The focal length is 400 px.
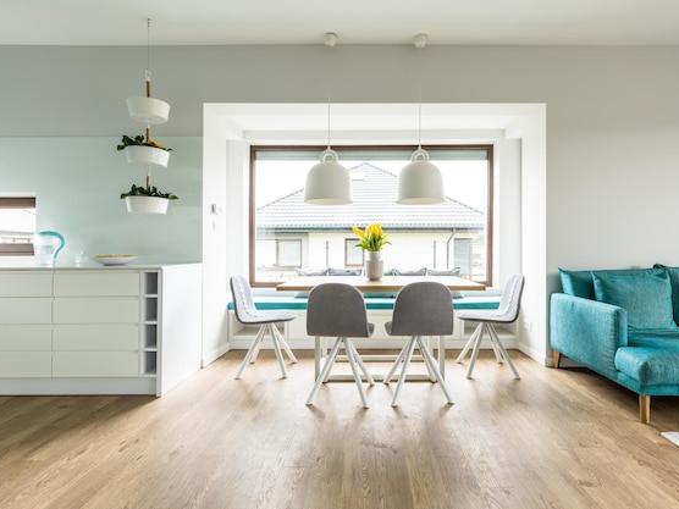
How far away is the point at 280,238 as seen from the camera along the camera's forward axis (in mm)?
4984

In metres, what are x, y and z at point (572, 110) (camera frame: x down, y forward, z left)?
(-1.27, 3.48, -2.05)

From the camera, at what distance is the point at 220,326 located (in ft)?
13.4

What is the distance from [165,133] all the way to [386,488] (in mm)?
3307

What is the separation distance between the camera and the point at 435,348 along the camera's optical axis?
167 inches

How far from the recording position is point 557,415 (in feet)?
8.12

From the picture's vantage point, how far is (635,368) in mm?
2344

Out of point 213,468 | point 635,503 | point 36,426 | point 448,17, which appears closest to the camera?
point 635,503

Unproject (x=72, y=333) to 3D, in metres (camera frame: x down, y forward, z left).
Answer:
(0.56, 2.93, 1.89)

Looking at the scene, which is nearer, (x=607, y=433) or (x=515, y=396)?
(x=607, y=433)

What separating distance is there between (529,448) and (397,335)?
0.98m

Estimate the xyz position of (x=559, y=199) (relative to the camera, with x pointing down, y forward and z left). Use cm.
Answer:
(-48, 348, -194)

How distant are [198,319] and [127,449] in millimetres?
1489

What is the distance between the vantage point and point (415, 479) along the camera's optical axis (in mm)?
1799

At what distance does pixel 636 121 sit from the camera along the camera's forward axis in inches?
136

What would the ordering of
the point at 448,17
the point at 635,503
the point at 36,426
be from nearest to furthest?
the point at 635,503, the point at 36,426, the point at 448,17

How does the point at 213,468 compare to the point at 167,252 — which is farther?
the point at 167,252

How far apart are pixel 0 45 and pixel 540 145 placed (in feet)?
16.0

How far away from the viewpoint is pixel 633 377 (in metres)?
2.38

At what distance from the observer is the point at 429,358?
2834mm

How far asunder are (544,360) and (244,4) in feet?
12.4

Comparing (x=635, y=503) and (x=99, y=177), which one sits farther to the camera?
(x=99, y=177)

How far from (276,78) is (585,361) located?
134 inches
